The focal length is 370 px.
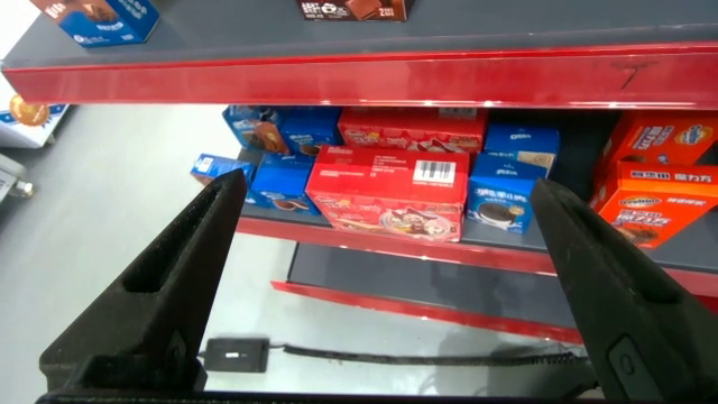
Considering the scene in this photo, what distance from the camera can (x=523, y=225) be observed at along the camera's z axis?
58.5cm

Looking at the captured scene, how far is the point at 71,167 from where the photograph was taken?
71.12 inches

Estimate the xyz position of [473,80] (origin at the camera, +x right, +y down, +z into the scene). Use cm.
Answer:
(8.3, -9.1, 26.5)

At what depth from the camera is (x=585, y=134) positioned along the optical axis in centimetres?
64.9

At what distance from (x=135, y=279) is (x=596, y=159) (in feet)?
2.34

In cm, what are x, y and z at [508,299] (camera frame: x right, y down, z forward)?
(39.9, 24.7, 97.2)

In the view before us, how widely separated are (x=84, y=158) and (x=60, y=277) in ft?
1.98

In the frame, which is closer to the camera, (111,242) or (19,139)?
(111,242)

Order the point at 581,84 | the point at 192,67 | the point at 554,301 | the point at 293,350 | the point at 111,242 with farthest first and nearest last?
the point at 111,242
the point at 293,350
the point at 554,301
the point at 192,67
the point at 581,84

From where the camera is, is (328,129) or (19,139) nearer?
(328,129)

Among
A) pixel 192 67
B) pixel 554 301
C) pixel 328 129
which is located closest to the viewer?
pixel 192 67

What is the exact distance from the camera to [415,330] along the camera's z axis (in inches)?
43.10

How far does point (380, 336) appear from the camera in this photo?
1115 mm

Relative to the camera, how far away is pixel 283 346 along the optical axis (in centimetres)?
117.0

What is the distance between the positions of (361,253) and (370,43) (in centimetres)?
87.6

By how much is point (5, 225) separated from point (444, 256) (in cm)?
219.2

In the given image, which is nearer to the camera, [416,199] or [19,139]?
[416,199]

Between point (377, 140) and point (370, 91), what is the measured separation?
1.051ft

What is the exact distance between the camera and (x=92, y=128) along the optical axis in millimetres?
1874

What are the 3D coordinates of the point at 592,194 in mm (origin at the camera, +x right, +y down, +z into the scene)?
(375, -19, 583)

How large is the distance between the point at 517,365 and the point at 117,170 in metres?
1.84

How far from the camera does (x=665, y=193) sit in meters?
0.42

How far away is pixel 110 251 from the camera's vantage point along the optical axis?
154.7 cm
